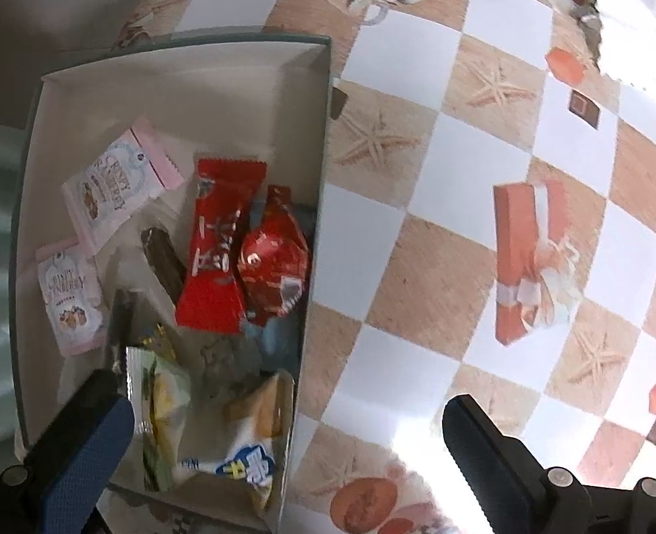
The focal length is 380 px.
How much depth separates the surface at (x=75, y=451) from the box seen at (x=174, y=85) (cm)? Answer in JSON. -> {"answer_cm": 14.1}
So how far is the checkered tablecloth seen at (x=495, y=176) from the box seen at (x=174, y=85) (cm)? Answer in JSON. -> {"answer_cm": 20.3}
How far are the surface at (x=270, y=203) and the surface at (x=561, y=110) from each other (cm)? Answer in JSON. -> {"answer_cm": 19.3}
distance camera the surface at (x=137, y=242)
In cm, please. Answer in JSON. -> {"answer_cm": 20.9}
